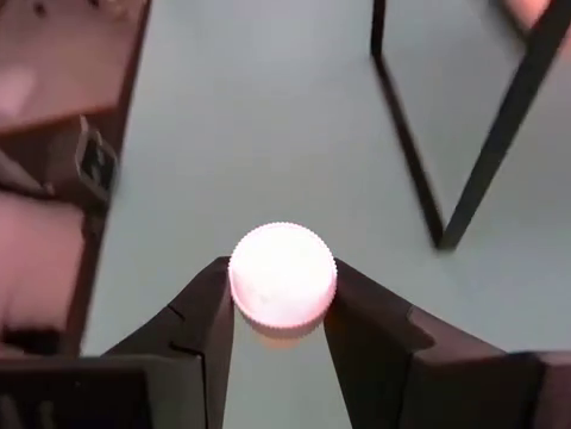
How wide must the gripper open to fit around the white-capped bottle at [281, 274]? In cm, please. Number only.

2.6

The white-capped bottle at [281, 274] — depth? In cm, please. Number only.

9.1

